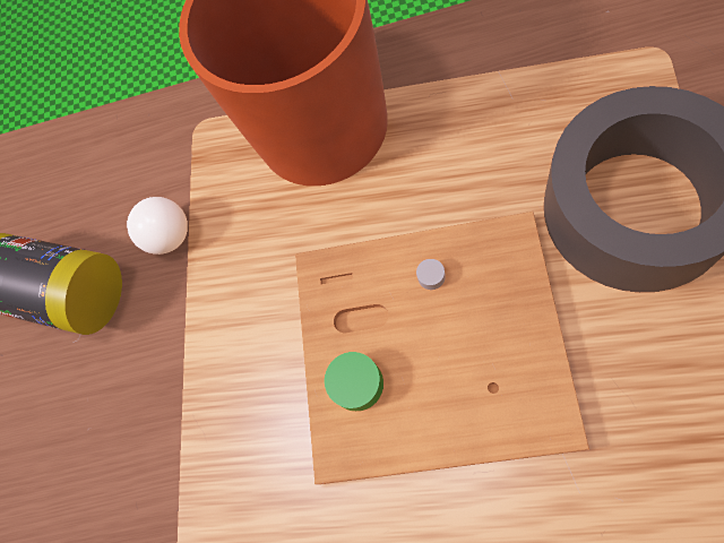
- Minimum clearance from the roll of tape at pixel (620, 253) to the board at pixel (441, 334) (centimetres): 0.8cm
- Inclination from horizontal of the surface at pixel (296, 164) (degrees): 87 deg
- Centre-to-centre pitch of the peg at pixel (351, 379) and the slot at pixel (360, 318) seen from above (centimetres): 4.1cm
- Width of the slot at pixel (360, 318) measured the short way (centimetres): 1.6cm
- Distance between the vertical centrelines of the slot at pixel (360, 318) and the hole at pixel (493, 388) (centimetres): 9.1cm
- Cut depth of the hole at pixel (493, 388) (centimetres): 0.6cm
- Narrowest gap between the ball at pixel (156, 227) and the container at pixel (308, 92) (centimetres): 6.6cm
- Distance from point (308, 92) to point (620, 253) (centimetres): 19.1cm
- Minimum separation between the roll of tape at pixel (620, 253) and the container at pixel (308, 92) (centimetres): 11.5cm
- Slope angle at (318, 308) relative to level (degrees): 0 deg
